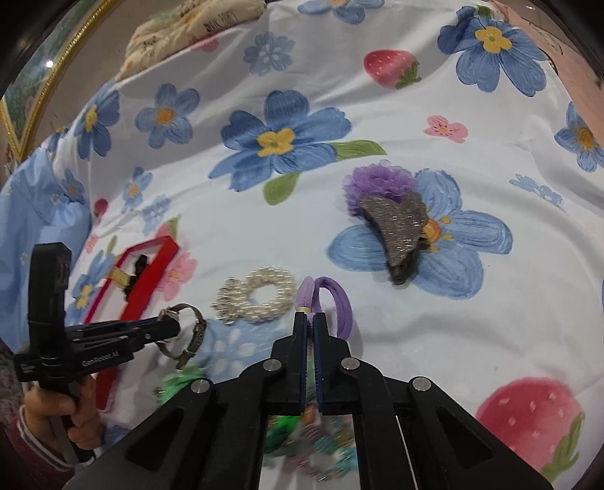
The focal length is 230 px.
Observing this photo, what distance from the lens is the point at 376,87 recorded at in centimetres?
34.4

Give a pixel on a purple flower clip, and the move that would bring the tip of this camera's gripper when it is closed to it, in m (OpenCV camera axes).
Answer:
(377, 181), offset (0.072, -0.116, 0.095)

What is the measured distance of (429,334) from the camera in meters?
0.138

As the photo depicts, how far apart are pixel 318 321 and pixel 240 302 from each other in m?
0.120

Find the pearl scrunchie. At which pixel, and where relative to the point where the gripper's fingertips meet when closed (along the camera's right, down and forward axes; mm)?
[260, 297], offset (-43, 0, 78)

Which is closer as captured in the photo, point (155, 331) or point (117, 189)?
point (155, 331)

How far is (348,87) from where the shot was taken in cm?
36.1

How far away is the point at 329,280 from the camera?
161 millimetres

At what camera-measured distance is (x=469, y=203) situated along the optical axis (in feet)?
0.651

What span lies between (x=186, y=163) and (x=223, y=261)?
35.8cm

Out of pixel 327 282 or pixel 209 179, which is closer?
pixel 327 282

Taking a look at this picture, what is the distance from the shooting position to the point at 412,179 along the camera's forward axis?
0.699 feet

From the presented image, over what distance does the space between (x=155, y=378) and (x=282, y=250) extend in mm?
202

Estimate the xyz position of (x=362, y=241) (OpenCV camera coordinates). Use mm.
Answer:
(53, -16, 214)

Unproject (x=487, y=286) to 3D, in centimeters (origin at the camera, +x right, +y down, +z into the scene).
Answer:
(13.9, 2.1, 13.8)

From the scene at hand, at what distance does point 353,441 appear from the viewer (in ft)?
0.354

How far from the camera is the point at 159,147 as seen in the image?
0.440m

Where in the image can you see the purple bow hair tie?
(333, 302)

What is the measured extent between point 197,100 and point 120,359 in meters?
0.517
